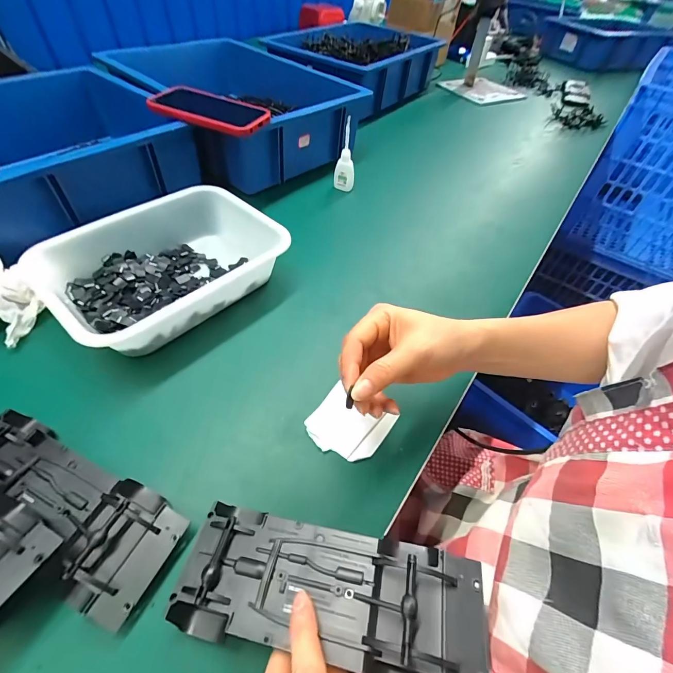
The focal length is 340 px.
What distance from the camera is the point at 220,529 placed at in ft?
0.817

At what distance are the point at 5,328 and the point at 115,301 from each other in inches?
4.04

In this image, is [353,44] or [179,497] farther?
[353,44]

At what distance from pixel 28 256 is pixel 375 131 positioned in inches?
33.42

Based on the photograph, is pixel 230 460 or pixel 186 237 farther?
pixel 186 237

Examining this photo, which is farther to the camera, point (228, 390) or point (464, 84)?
point (464, 84)

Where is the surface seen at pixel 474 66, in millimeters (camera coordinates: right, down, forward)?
(491, -961, 1212)

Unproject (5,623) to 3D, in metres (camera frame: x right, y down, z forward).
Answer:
(-0.219, 0.190, 0.225)

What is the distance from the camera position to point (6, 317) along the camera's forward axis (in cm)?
35.1

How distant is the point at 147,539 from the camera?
0.248m

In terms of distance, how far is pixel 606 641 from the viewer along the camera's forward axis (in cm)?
17.1

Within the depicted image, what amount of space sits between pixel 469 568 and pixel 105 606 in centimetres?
23.9

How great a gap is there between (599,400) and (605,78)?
5.635 ft

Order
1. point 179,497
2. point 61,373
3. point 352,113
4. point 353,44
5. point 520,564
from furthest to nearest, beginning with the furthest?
1. point 353,44
2. point 352,113
3. point 61,373
4. point 179,497
5. point 520,564

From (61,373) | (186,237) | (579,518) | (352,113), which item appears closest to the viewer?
(579,518)

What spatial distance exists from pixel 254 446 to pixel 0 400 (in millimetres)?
242

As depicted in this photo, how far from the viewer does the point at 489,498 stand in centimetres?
40.8

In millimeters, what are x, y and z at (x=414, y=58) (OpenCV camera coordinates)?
(207, -741, 907)

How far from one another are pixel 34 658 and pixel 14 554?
0.221 feet

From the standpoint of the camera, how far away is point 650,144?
94.7 centimetres

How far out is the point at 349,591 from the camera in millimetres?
214

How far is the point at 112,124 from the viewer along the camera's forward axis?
66.4cm

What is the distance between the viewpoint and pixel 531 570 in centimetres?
22.5
